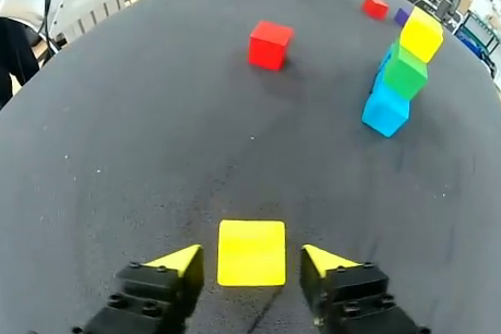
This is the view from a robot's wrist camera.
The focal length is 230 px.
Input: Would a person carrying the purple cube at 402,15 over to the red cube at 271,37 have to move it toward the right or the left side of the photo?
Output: Left
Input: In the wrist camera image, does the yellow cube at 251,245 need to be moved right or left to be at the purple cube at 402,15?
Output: Right
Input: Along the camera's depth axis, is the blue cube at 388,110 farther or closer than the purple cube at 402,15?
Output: Closer
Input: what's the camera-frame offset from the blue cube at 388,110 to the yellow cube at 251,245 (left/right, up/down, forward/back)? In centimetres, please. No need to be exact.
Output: 10 cm left / 8 cm down / 6 cm back
